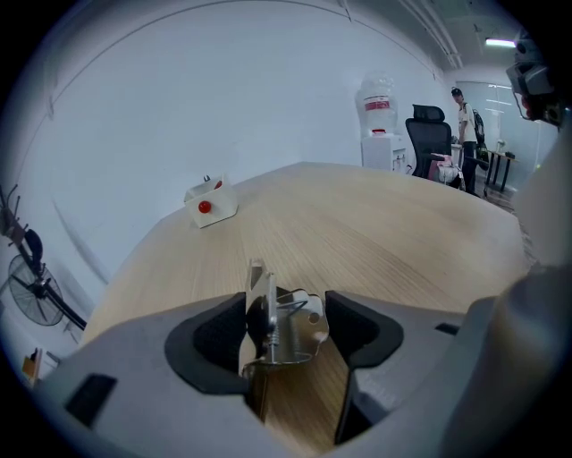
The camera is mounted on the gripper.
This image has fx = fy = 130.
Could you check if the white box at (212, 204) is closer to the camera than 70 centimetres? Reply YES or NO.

YES

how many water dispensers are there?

there's one water dispenser.

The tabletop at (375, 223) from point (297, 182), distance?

I'd say 34.0 centimetres.

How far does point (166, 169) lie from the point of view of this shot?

I'd estimate 60.2 centimetres.

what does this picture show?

it's a wide fisheye view of a gripper with black fingertips holding a metal part above a wooden table in an office-like room.

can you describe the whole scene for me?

a gripper is holding a shiny metal piece over a light wood table, with a small white box with something red on it further back. behind the table there's a white wall, a water dispenser and a black office chair. someone in a cap is standing in the background on the right, and a fan is off to the left.

